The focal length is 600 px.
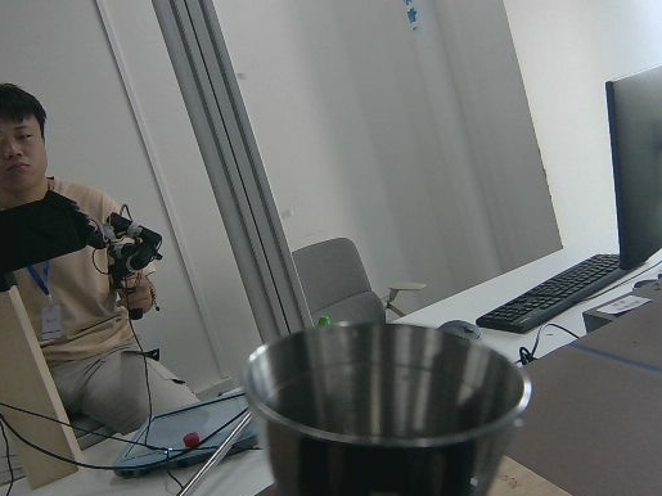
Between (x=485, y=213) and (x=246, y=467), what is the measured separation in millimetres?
1994

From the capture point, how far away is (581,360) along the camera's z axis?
825mm

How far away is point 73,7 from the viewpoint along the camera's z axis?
2383 millimetres

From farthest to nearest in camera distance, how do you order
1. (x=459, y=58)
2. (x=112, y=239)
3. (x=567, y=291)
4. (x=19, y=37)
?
(x=459, y=58)
(x=19, y=37)
(x=567, y=291)
(x=112, y=239)

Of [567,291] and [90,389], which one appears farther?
[90,389]

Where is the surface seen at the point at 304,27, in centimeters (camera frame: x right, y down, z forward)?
(-12.5, -102.2, 275.5)

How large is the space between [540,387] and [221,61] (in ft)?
1.858

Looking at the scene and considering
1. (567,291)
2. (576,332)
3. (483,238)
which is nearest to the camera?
(576,332)

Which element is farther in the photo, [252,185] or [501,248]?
[501,248]

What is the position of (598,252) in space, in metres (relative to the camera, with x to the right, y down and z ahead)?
(0.732, 0.012, 1.648)

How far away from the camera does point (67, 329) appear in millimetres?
1604

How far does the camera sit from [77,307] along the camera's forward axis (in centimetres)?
164.0

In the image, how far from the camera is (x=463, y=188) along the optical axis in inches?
106.23

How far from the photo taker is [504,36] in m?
2.364

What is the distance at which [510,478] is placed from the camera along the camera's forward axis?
23.19 inches

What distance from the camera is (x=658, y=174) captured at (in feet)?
3.499

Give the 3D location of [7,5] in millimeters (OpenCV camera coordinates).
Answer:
(-1263, -946, 2293)

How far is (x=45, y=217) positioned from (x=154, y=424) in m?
0.478

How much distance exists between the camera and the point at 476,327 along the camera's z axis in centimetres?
129.7

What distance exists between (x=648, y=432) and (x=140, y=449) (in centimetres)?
89.2

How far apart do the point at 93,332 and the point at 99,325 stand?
0.027m

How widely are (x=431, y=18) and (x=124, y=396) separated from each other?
1.996 meters

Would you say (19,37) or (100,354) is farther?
(19,37)
